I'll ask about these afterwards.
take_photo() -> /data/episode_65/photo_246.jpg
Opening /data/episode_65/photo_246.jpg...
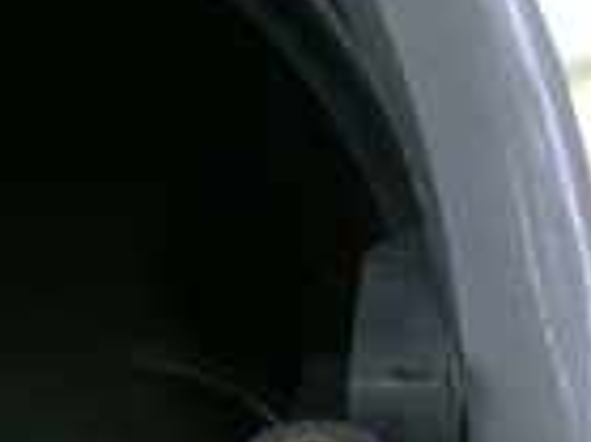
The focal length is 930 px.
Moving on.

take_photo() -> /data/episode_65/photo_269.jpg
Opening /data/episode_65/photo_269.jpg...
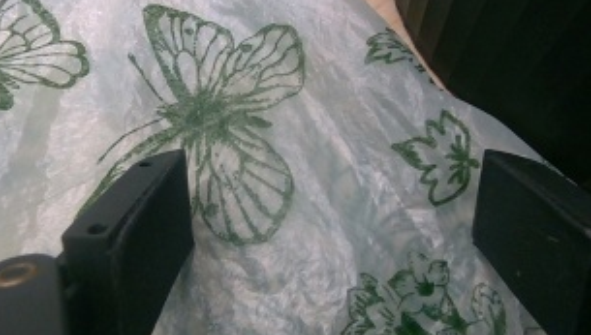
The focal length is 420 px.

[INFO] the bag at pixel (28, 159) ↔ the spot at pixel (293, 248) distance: 0.077 m
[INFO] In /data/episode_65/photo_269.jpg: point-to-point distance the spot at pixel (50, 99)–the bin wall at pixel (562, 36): 0.136 m
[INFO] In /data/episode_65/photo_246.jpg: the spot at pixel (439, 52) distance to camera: 0.081 m
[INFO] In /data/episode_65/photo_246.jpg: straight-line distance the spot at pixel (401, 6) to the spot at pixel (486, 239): 0.022 m
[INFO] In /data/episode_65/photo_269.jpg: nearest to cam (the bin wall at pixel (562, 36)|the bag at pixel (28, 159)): the bin wall
